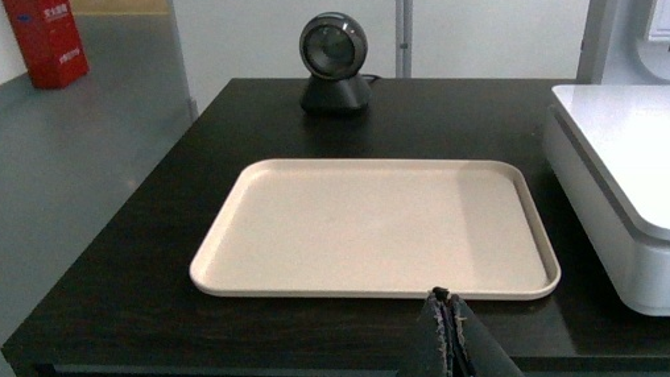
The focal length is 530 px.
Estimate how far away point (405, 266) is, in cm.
45.0
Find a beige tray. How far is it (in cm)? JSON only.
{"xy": [305, 227], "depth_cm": 50.1}
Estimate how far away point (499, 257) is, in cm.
45.7
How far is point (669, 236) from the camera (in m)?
0.347
